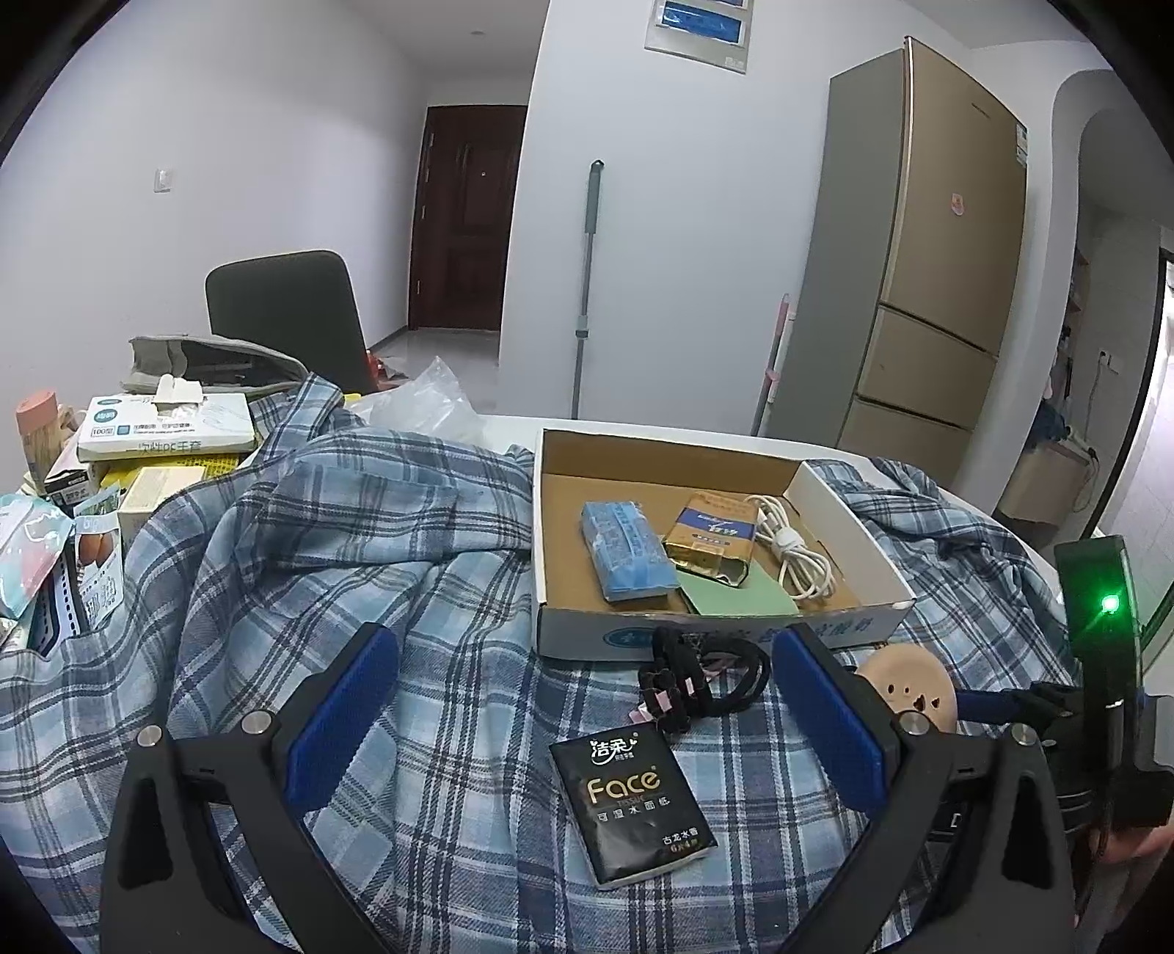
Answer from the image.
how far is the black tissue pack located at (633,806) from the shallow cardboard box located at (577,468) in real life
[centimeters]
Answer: The straight-line distance between the shallow cardboard box located at (577,468) and the black tissue pack located at (633,806) is 25.8 cm.
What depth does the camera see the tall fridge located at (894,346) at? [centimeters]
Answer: The depth of the tall fridge located at (894,346) is 87.4 cm.
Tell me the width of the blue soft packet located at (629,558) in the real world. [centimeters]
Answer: For the blue soft packet located at (629,558), the width is 4.0 cm.
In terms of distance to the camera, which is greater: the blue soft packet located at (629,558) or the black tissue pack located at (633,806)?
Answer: Depth comparison of the blue soft packet located at (629,558) and the black tissue pack located at (633,806): the farther is the blue soft packet.
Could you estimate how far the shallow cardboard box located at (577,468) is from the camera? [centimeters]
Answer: The shallow cardboard box located at (577,468) lies at roughly 35.4 cm from the camera.
